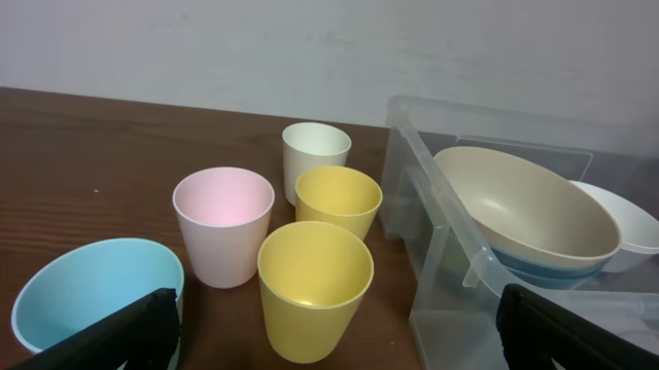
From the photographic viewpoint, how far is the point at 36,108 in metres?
0.48

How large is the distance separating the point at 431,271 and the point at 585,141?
318 millimetres

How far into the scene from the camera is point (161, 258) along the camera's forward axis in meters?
0.21

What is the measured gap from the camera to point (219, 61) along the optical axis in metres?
0.54

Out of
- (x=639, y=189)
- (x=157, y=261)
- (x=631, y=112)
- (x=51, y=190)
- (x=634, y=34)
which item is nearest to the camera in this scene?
(x=157, y=261)

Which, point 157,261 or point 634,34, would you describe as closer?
point 157,261

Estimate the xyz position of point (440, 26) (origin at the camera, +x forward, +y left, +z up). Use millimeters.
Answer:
(536, -175, 258)

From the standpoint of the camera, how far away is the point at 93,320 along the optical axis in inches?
8.08

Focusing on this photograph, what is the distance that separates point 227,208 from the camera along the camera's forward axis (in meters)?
0.30

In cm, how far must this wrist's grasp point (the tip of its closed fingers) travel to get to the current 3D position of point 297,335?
13.8

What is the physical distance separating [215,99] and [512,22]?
50.8 cm

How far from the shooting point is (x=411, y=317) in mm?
284

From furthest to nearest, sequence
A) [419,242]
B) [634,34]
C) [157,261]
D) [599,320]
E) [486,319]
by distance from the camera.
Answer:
[634,34] → [419,242] → [157,261] → [486,319] → [599,320]

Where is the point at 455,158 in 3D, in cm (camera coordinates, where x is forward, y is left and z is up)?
(35.8, -13.3, 2.9)

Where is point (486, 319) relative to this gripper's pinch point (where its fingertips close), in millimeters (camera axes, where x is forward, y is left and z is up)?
(89, -87, -40)

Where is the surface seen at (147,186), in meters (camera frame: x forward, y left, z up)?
(0.381, 0.211, -0.001)

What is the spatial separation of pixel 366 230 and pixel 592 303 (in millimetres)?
162

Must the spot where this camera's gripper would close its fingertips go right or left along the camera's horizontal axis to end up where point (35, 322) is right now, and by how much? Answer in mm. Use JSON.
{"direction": "left", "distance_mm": 149}

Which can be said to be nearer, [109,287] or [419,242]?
[109,287]

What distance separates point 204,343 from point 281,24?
1.496 feet

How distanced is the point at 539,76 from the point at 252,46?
0.50 metres

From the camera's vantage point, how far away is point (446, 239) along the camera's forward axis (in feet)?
0.69

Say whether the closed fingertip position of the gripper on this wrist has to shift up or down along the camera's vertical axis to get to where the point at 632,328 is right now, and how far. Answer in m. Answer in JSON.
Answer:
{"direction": "down", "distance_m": 0.036}

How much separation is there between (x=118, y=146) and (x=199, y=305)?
28.7cm

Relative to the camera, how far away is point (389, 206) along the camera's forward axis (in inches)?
14.59

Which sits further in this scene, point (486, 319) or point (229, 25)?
point (229, 25)

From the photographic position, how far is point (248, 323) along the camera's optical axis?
262 millimetres
